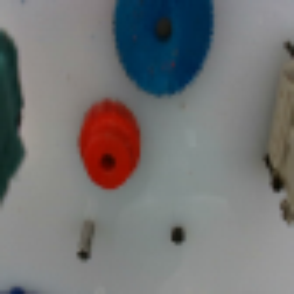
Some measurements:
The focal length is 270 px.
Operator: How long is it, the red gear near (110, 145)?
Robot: 3.0 inches
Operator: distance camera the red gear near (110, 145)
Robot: 8.5 inches
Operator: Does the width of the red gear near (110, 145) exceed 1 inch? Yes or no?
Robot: yes
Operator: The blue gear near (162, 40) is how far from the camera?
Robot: 7.8 inches
